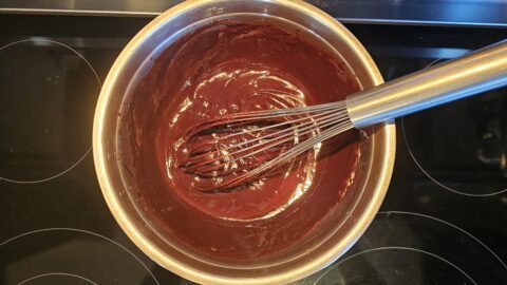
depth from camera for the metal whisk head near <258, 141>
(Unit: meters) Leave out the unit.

0.540

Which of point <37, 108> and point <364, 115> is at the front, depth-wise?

point <364, 115>

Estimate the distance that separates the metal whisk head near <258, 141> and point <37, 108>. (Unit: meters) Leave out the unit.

0.174

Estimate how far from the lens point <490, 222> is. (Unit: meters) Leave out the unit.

0.558

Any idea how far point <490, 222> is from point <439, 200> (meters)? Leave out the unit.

0.042

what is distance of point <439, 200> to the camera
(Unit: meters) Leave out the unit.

0.558

